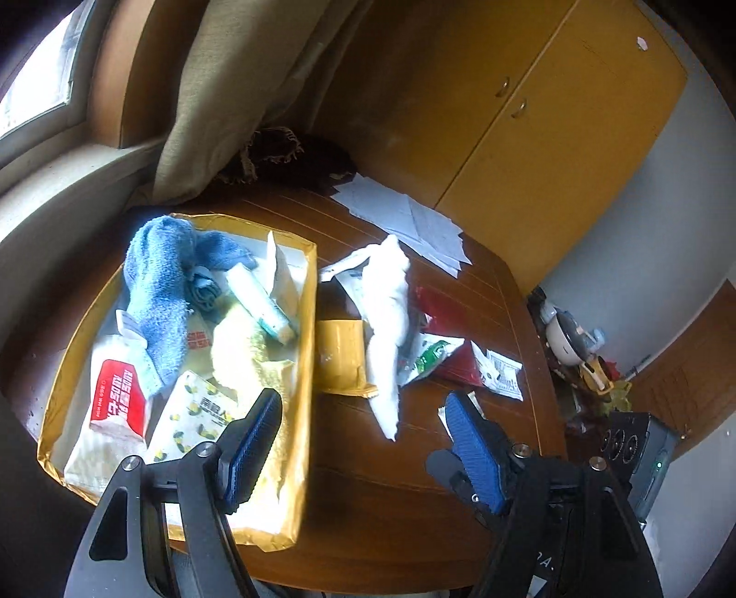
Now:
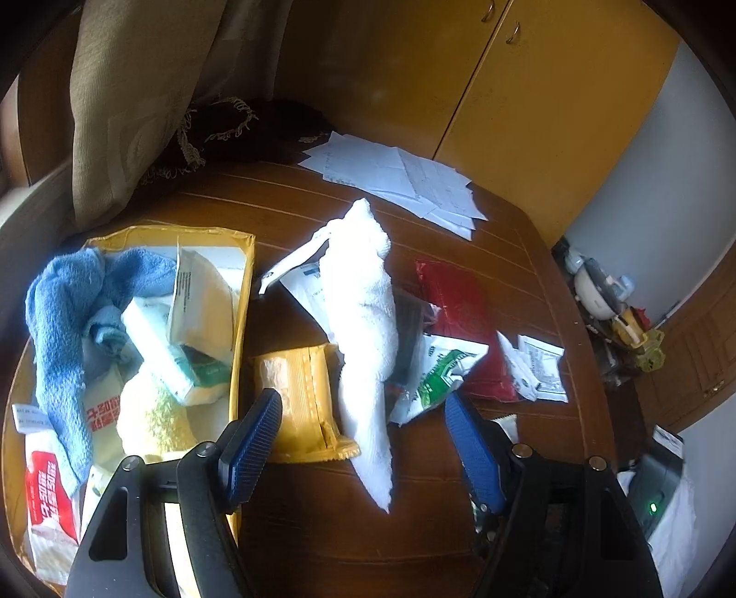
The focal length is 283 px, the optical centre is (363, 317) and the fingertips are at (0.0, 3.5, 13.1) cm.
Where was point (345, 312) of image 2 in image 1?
[377, 301]
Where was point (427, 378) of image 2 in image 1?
[422, 355]
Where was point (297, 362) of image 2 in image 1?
[345, 327]
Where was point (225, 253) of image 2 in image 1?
[289, 253]
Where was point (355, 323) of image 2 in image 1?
[385, 309]
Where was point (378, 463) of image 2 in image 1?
[391, 401]
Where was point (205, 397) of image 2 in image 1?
[286, 338]
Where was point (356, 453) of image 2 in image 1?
[375, 394]
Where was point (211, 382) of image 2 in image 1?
[291, 328]
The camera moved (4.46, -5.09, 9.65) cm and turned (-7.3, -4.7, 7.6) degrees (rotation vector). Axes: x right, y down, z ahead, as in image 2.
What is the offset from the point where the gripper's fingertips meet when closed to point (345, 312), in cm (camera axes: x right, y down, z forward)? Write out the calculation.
Same point in image 1: (377, 301)
Lens distortion: small
Corrected for the turn = (377, 301) rotated by (7.3, 4.7, -7.6) degrees = (396, 261)
Disparity in x = 396 − 345 = 51 px
Pixels from centre = 396 − 363 = 33 px
Depth = (focal length × move right − pixels from centre × move ahead) ÷ disparity = (283 × 4.46 − 33 × 9.65) ÷ 51 = (1262.18 − 318.45) ÷ 51 = 943.73 ÷ 51 = 18.5 cm
Right of the camera = (x − centre x) × depth ÷ focal length = (345 − 363) × 18.5 ÷ 283 = -1.2 cm
Down from the camera = (y − centre y) × depth ÷ focal length = (312 − 317) × 18.5 ÷ 283 = -0.3 cm
Offset = (right, down, depth) − fingertips = (-1.2, -0.3, 18.5) − (0.0, 3.5, 13.1) = (-1.2, -3.8, 5.4) cm
Is that point where the fingertips would close? no
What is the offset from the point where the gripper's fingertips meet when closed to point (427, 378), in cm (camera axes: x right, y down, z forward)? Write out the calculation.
Same point in image 1: (422, 355)
Lens distortion: small
Corrected for the turn = (422, 355) rotated by (7.3, 4.7, -7.6) degrees = (448, 309)
Disparity in y = 309 − 378 = -69 px
Pixels from centre = 309 − 317 = -8 px
Depth = (focal length × move down − pixels from centre × move ahead) ÷ disparity = (283 × (-5.09) − (-8) × 9.65) ÷ (-69) = (-1440.47 − (-77.2)) ÷ (-69) = -1363.27 ÷ (-69) = 19.8 cm
Right of the camera ≈ 4.6 cm
Down from the camera ≈ 4.4 cm
Offset = (right, down, depth) − fingertips = (4.6, 4.4, 19.8) − (0.0, 3.5, 13.1) = (4.6, 0.9, 6.7) cm
Is that point where the fingertips would close? no
